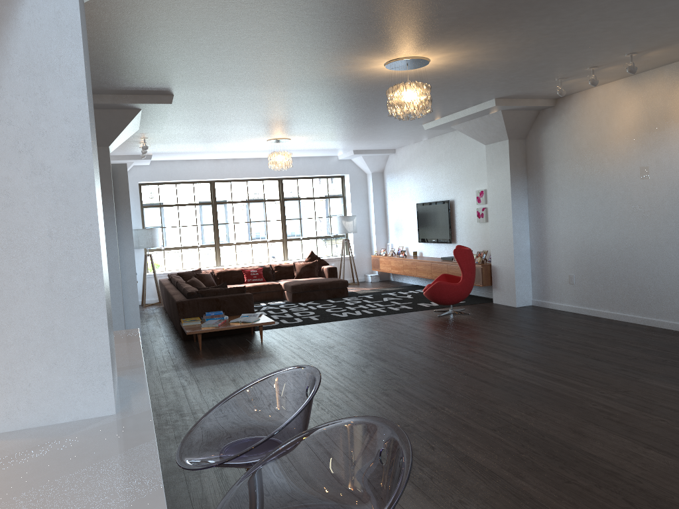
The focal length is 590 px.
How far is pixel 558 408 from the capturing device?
173 inches

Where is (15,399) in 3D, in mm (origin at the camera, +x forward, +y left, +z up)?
(2023, 1114, -501)

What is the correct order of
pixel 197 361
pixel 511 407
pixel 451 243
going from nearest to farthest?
pixel 511 407
pixel 197 361
pixel 451 243

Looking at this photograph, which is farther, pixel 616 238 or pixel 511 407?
pixel 616 238

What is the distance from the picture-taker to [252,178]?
43.5 feet

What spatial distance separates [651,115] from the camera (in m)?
6.79

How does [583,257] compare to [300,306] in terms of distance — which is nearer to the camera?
[583,257]

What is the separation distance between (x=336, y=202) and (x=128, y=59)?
9.27 meters

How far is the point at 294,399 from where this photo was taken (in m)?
2.06

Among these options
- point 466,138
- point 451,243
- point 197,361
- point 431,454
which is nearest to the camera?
point 431,454

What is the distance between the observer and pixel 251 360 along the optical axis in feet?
21.7

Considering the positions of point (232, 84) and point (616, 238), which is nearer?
point (232, 84)

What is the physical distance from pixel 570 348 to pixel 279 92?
4.23 metres

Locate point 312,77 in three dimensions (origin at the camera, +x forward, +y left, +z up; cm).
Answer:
(608, 28, 183)

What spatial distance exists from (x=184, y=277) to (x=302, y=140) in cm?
351

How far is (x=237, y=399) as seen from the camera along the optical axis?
7.01 feet

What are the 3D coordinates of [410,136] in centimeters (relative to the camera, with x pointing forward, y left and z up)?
(1120, -136, 224)

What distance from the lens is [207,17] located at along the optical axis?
4.14 meters

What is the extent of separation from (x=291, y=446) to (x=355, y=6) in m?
3.41

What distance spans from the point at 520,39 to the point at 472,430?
3377 millimetres

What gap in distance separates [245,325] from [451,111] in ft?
14.2

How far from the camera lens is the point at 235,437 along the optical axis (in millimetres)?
2022

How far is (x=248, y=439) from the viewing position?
2001 mm
